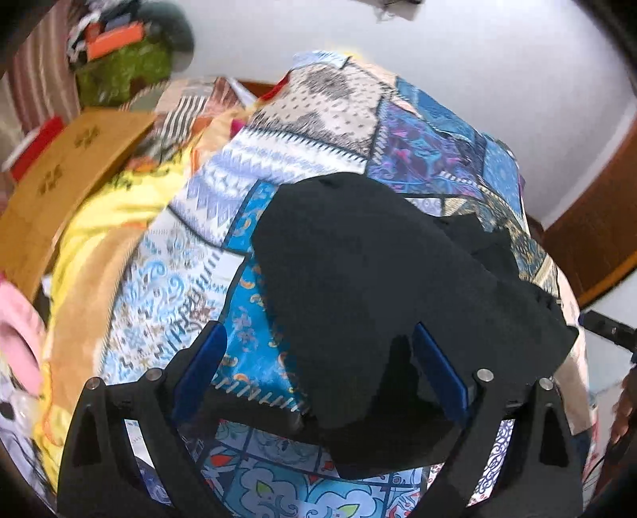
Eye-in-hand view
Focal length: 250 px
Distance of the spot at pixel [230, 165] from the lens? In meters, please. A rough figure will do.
I'd say 0.32 meters.

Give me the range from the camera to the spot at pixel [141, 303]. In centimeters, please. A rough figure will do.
Looks like 18 centimeters.

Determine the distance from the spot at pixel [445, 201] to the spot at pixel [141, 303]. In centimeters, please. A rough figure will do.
39 centimeters or so.

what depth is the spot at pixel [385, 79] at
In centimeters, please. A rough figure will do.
46 centimeters.

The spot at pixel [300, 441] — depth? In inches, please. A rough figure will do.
Somewhere near 7 inches.

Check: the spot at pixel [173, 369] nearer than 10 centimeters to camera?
Yes.

